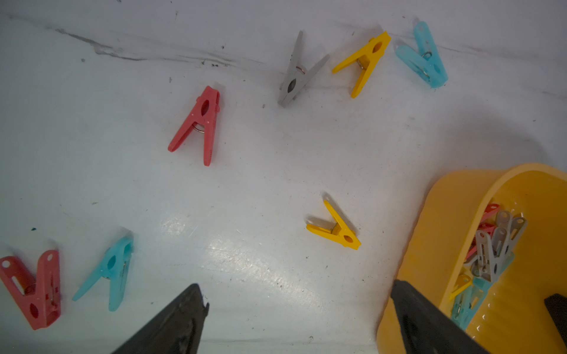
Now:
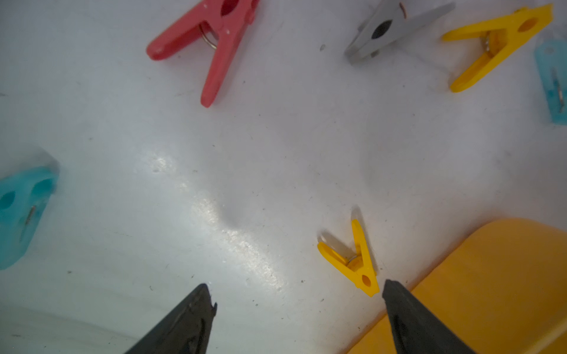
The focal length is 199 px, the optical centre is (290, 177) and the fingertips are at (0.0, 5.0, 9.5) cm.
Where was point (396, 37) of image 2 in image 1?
[303, 83]
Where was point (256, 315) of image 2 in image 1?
[283, 294]
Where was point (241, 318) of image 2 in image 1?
[273, 300]
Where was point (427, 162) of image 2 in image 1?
[358, 145]
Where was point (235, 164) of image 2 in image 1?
[235, 193]
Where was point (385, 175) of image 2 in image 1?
[334, 164]
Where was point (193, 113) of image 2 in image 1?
[201, 173]
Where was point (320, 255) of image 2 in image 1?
[311, 233]
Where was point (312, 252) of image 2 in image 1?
[305, 233]
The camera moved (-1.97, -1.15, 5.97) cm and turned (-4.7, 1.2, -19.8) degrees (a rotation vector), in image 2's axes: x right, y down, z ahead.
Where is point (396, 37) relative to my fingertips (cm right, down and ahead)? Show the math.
In image 1: (303, 83)
Lens distortion: small
Corrected for the turn = (303, 83) rotated by (4.7, -1.2, 19.8) degrees = (334, 73)
Disparity in x = 334 - 396 = -62 px
Pixels from centre = 334 - 290 = 44 px
Depth = (focal length * move right - pixels from centre * move ahead) / disparity = (199 * (-1.97) - 44 * 5.97) / (-62) = (-392.03 - 262.68) / (-62) = -654.71 / (-62) = 10.6 cm
Right of the camera ≈ 5.7 cm
Down from the camera ≈ -7.0 cm
From the fingertips = (right, down, depth) - fingertips = (5.7, -7.0, 10.6) - (0.0, 5.0, 9.5) = (5.7, -12.0, 1.1) cm
Is that point where the fingertips would close? no
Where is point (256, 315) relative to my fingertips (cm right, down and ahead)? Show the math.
In image 1: (283, 294)
Lens distortion: small
Corrected for the turn = (283, 294) rotated by (4.7, -1.2, 19.8) degrees = (244, 264)
Disparity in y = 264 - 315 = -51 px
Pixels from centre = 264 - 177 = 87 px
Depth = (focal length * move down - pixels from centre * move ahead) / disparity = (199 * (-1.15) - 87 * 5.97) / (-51) = (-228.85 - 519.39) / (-51) = -748.24 / (-51) = 14.7 cm
Right of the camera ≈ -2.5 cm
Down from the camera ≈ 9.6 cm
From the fingertips = (right, down, depth) - fingertips = (-2.5, 9.6, 14.7) - (0.0, 5.0, 9.5) = (-2.5, 4.6, 5.2) cm
Is that point where the fingertips would close? no
